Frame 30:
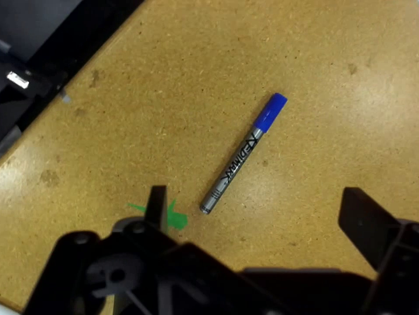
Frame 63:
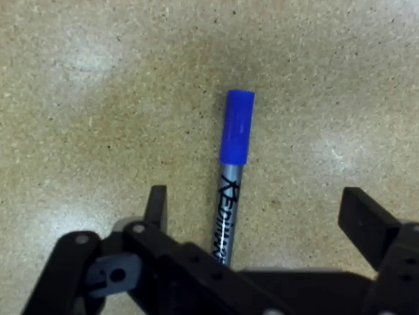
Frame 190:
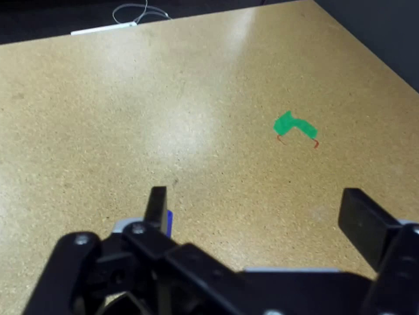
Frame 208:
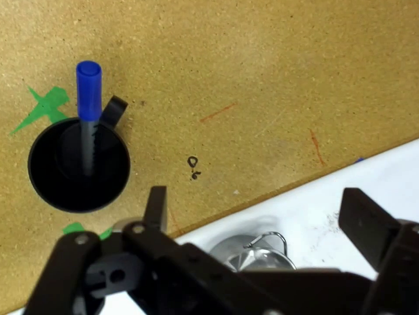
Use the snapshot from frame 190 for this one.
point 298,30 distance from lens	71 cm.
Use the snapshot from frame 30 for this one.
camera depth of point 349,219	15 cm.
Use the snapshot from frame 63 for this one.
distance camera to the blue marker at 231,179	21 cm.
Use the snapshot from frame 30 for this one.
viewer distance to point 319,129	42 cm.
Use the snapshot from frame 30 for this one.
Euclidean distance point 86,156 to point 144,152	6 cm.
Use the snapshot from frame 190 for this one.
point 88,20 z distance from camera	172 cm.
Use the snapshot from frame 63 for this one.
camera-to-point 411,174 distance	25 cm.
